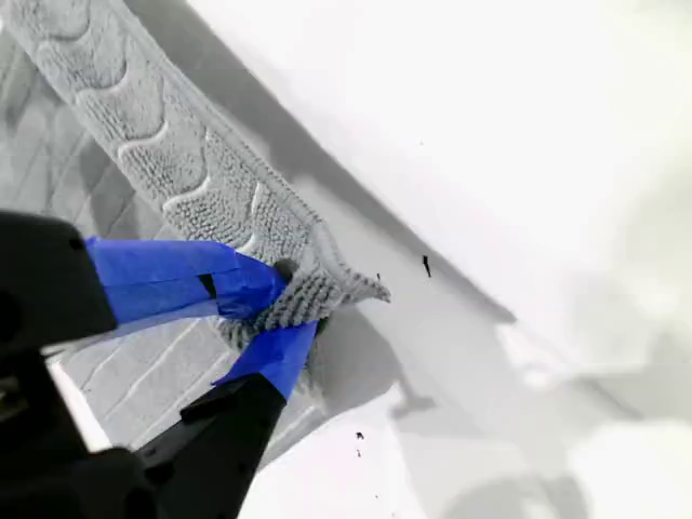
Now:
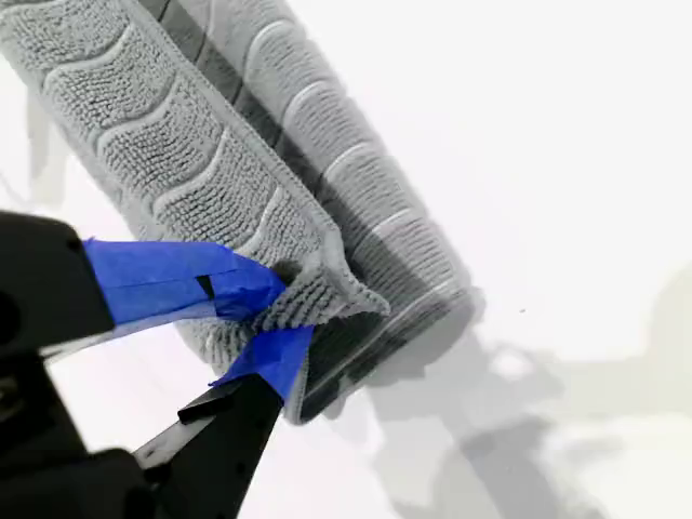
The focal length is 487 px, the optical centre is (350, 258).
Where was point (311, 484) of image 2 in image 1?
out of view
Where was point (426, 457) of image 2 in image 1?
out of view
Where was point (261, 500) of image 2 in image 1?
out of view
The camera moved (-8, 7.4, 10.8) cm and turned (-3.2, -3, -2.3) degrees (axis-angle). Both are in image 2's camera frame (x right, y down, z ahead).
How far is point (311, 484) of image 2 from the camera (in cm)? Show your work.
In image 1: out of view, so can't triangulate
Estimated depth ≈ 20.6 cm
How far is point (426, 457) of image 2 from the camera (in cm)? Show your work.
In image 1: out of view, so can't triangulate
Estimated depth ≈ 17.6 cm
